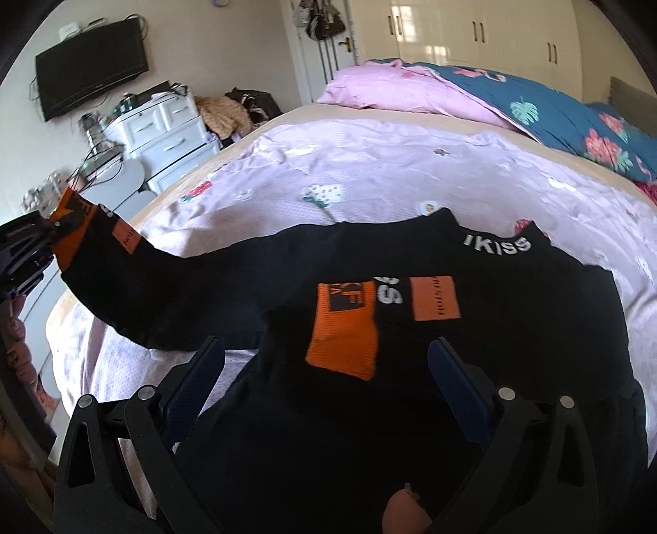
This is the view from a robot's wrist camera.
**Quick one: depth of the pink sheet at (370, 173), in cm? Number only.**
40.1

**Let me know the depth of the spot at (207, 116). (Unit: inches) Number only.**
50.1

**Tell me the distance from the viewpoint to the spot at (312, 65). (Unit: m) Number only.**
2.405

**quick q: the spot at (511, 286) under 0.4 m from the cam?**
Yep

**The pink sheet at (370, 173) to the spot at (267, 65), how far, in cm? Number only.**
280.0

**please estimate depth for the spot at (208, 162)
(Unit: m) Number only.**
0.651

